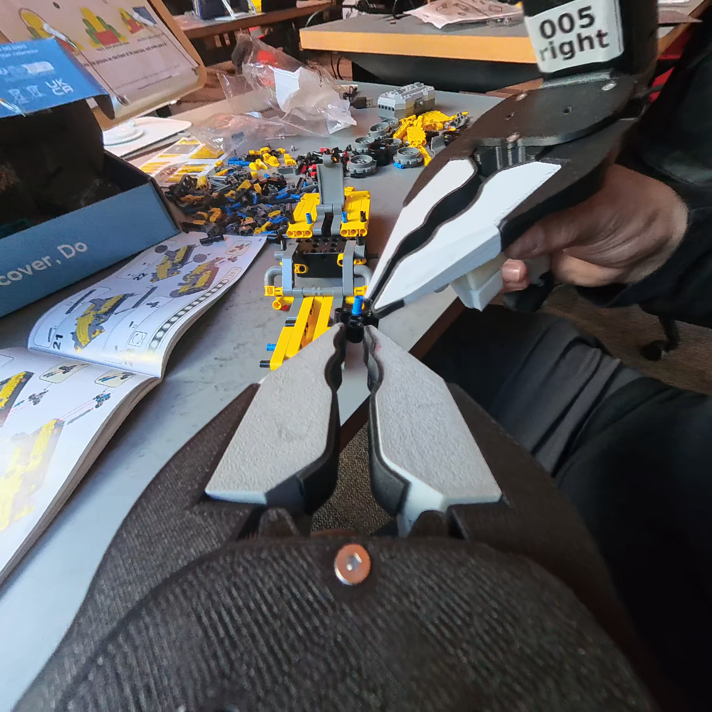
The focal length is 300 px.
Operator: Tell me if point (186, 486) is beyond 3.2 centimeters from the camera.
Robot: Yes.
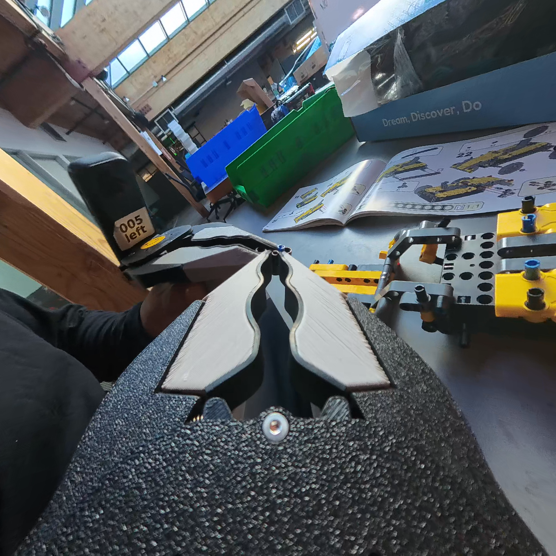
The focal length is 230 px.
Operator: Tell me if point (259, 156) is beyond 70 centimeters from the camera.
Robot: No.
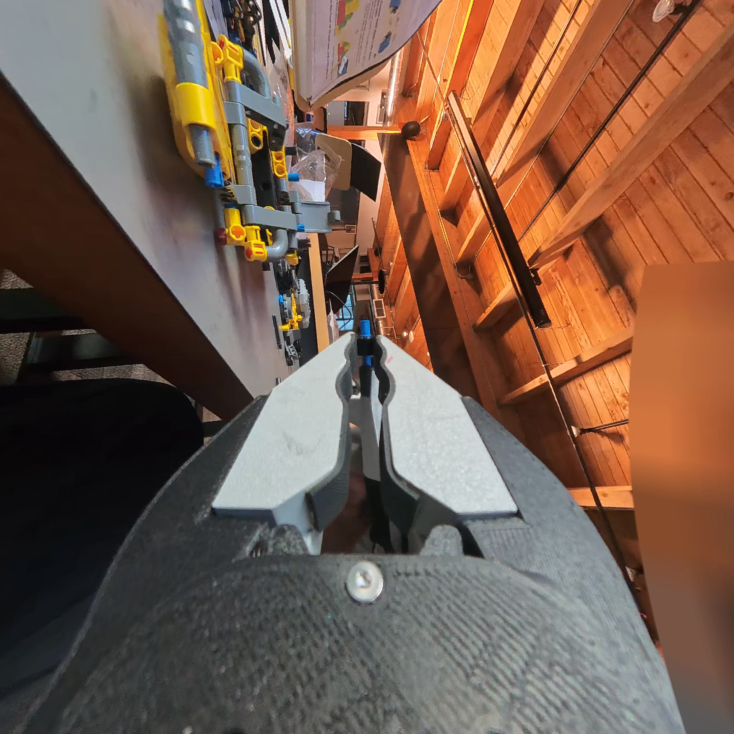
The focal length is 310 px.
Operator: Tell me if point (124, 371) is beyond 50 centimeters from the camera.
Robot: Yes.
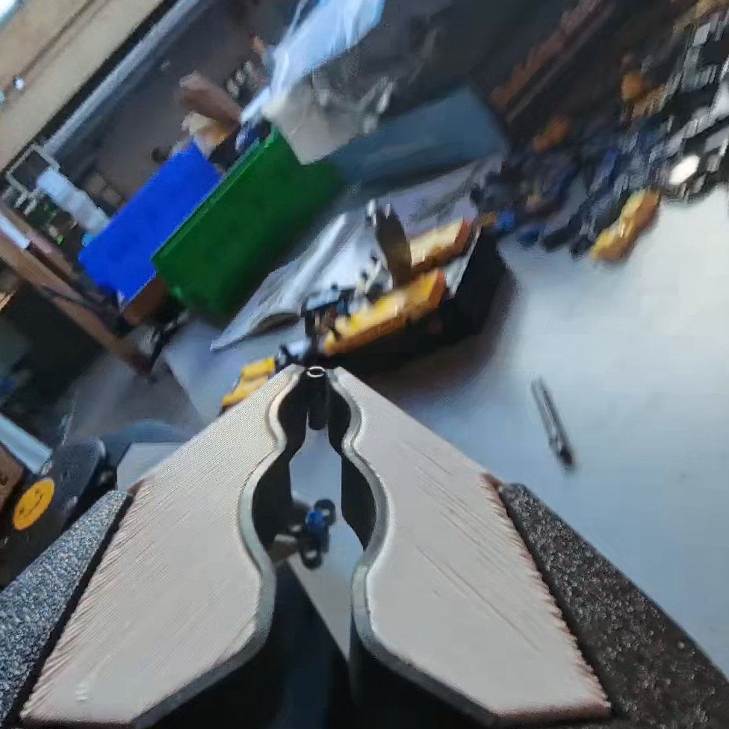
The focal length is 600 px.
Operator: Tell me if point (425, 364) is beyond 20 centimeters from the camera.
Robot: Yes.
